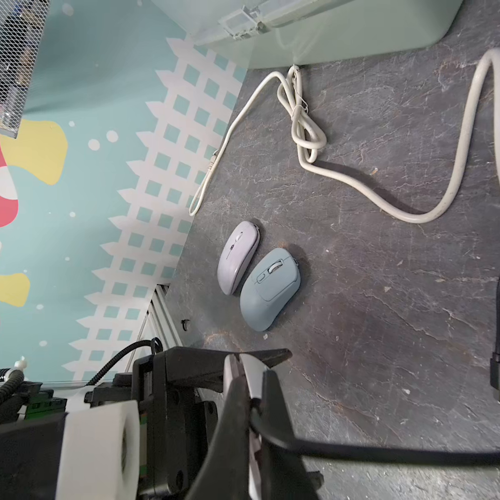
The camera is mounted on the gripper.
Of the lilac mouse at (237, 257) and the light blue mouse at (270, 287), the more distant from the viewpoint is the lilac mouse.
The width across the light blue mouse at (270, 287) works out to 2.2 inches.
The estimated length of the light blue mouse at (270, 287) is 3.9 inches.
